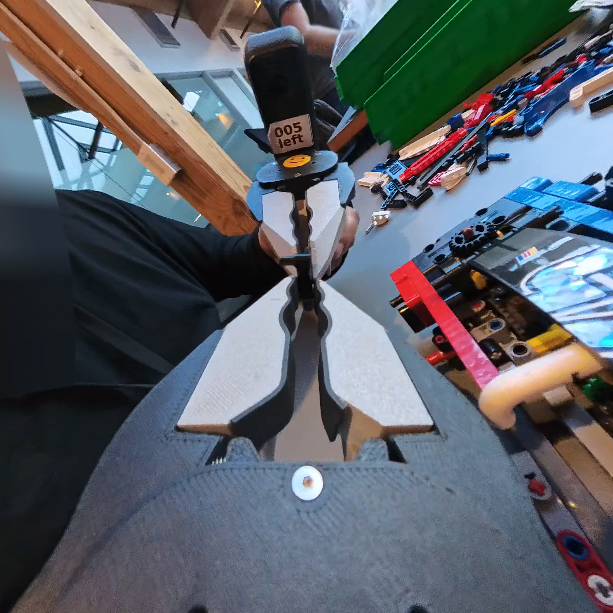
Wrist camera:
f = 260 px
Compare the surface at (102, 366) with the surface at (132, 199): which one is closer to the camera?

Closer: the surface at (102, 366)

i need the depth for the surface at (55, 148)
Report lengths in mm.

3161 mm.

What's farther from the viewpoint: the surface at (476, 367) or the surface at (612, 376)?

the surface at (476, 367)

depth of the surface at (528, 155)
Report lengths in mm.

Close to 223 mm.

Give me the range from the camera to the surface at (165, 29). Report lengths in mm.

Roughly 3414 mm.

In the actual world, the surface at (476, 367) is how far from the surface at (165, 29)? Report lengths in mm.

5333 mm or so.

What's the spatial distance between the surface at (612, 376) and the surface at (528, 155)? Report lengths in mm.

Approximately 244 mm.

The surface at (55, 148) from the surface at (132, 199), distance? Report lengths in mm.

About 931 mm apart.

